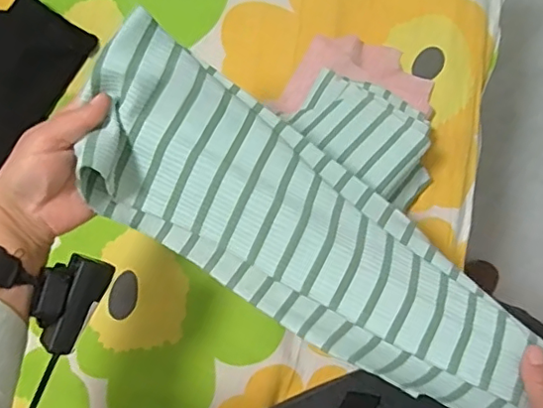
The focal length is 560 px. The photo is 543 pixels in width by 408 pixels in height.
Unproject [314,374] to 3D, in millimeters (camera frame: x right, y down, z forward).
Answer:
(46, 175, 586)

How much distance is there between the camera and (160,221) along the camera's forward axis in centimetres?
46.7

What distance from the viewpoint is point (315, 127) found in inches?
21.89

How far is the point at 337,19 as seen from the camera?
25.69 inches

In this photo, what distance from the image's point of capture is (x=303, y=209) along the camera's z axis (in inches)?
17.69

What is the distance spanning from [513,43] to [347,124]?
0.75 metres

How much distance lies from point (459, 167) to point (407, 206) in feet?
0.26

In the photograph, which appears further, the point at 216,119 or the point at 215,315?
the point at 215,315

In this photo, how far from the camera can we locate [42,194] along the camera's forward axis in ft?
1.36

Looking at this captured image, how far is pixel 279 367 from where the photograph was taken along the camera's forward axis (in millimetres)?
597

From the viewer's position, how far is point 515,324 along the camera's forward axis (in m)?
0.43

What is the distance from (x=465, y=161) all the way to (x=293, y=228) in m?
0.28

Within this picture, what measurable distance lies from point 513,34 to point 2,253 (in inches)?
41.78

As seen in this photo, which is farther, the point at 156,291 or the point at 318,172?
the point at 156,291

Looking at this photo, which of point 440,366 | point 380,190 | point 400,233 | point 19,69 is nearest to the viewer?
point 440,366

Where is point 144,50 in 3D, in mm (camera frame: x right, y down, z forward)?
(-97, -118, 430)

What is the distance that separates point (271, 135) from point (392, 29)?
0.897ft

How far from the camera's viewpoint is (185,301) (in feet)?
2.04

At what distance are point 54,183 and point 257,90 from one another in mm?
293

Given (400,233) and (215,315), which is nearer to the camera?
(400,233)

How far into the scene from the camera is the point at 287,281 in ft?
1.47

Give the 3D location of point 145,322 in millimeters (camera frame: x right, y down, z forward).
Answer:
(-136, 127, 626)

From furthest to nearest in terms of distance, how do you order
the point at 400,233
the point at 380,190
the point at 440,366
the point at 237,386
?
the point at 237,386 → the point at 380,190 → the point at 400,233 → the point at 440,366
